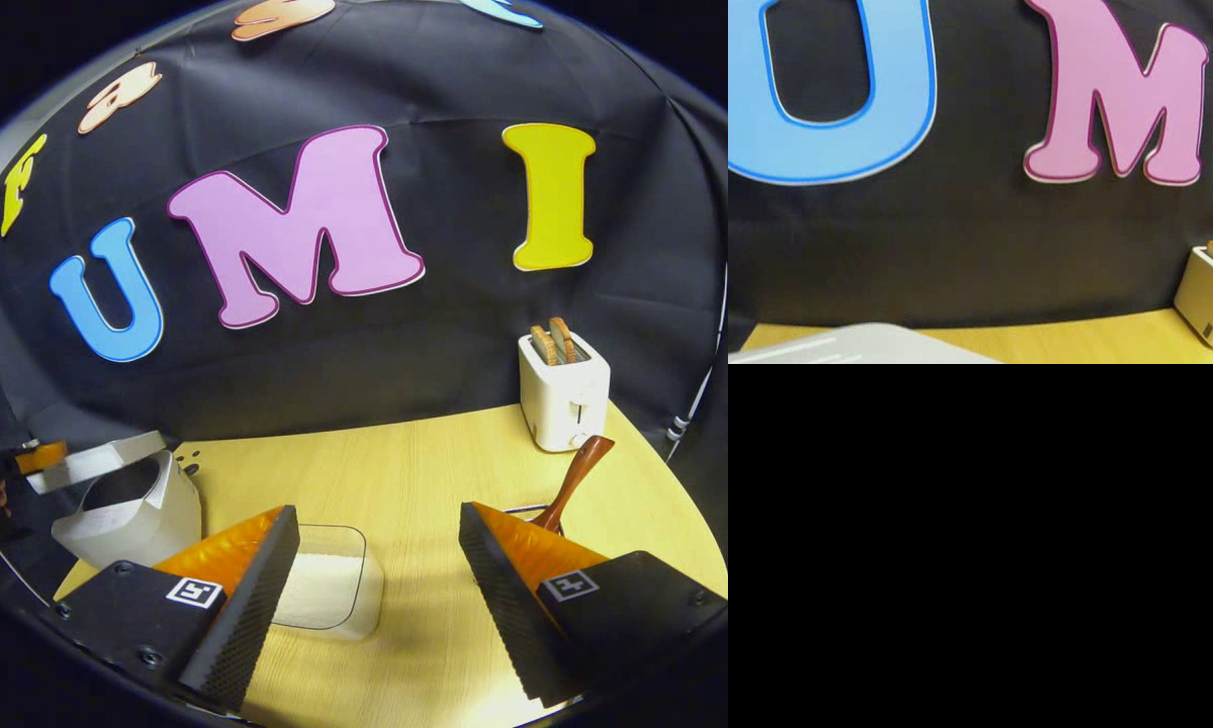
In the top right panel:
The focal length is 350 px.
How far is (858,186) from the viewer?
1.322 ft

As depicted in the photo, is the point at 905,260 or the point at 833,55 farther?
the point at 905,260

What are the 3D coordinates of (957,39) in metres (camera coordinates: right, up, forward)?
(0.001, 0.182, 0.366)

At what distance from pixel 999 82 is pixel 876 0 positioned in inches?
6.71

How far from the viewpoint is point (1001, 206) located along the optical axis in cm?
46.3

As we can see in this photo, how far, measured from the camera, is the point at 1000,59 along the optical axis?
0.386m

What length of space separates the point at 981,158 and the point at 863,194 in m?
0.155

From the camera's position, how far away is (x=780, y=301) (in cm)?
44.8

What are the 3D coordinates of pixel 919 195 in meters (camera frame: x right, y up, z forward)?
(-0.064, -0.019, 0.428)

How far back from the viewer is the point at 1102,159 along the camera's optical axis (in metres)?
0.468

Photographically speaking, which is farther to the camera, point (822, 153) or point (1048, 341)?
point (1048, 341)

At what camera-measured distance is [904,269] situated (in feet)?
1.564

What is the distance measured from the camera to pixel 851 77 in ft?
1.151

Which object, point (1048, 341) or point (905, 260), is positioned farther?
point (1048, 341)

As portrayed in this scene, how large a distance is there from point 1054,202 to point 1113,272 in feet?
0.782

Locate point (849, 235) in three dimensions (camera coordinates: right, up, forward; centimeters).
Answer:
(-16.0, -8.1, 42.9)

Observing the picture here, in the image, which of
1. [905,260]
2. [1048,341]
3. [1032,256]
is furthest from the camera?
[1048,341]

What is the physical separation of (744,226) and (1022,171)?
0.381m

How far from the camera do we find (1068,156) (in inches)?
17.79

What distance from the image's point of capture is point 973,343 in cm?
56.5

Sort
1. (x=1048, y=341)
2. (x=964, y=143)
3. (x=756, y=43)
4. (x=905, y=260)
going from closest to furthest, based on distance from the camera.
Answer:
(x=756, y=43), (x=964, y=143), (x=905, y=260), (x=1048, y=341)

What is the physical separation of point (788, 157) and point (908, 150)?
14.1 cm

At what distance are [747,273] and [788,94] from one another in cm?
31.2
